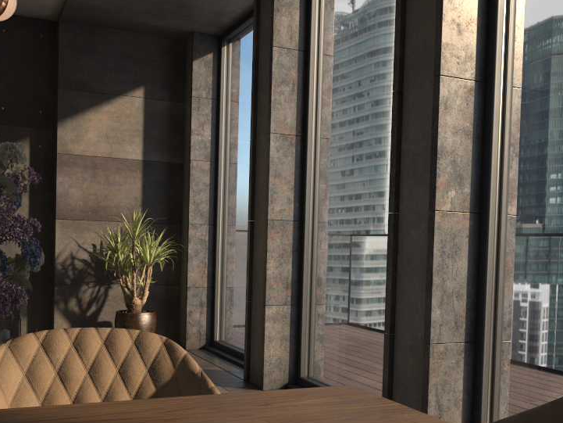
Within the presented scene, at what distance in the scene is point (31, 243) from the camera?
60 centimetres

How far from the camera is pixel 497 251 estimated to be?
313 centimetres

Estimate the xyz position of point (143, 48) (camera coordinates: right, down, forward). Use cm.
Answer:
(-132, -155, 680)

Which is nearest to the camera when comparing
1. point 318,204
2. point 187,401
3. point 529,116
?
point 187,401

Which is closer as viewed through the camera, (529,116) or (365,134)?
(529,116)

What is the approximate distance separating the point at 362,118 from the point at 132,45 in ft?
10.7

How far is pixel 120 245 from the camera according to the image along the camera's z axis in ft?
20.3

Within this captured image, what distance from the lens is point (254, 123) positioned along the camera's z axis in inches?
204

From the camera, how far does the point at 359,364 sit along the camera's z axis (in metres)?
4.18

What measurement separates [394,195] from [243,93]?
3122mm

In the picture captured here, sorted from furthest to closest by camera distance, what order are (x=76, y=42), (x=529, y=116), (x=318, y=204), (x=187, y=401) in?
1. (x=76, y=42)
2. (x=318, y=204)
3. (x=529, y=116)
4. (x=187, y=401)

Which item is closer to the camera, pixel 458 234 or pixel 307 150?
pixel 458 234

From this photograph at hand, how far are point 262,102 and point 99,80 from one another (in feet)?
7.31

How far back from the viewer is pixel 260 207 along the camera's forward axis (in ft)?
16.6

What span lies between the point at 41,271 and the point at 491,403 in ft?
15.5

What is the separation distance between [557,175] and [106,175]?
4694 mm

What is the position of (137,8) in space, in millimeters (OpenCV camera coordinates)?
(-1223, -1721, 6078)

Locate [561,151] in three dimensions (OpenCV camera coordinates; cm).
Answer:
(115, -24, 283)

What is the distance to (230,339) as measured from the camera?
626 cm

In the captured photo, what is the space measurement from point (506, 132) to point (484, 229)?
0.45m

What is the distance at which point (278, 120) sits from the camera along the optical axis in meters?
4.89

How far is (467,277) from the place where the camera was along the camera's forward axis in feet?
10.4

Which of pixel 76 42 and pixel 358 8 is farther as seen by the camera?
pixel 76 42
